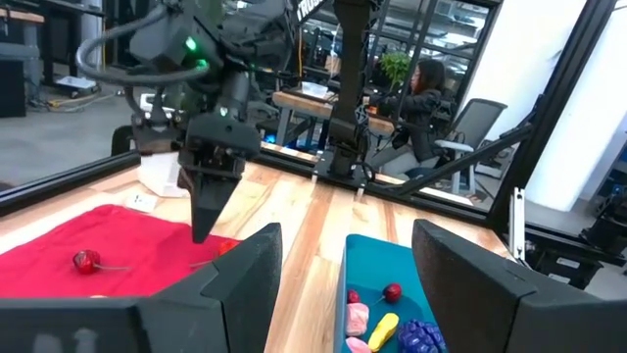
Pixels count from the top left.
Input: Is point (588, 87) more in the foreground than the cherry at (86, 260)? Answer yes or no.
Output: No
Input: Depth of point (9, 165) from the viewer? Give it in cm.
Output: Approximately 195.4 cm
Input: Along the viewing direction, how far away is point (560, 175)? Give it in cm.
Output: Approximately 355.8 cm
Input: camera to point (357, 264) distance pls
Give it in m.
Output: Approximately 0.408 m
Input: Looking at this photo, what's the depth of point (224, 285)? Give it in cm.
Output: Approximately 6.4 cm
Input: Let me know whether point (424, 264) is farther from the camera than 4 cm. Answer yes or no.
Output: Yes
